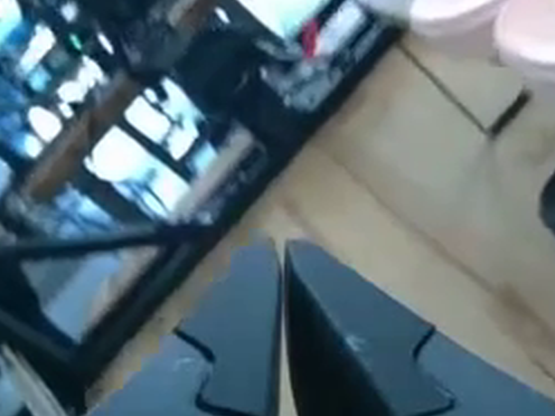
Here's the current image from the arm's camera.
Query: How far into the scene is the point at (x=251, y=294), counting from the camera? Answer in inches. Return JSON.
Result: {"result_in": 3.3}
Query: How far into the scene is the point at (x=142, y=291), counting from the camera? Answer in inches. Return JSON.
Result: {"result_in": 32.0}
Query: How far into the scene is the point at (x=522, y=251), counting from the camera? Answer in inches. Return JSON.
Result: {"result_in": 18.3}
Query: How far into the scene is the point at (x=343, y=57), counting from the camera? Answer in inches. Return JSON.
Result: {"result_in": 30.9}
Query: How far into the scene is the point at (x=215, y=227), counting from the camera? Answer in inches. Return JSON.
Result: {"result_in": 30.8}
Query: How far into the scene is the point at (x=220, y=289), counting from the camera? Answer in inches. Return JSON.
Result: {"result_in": 3.4}
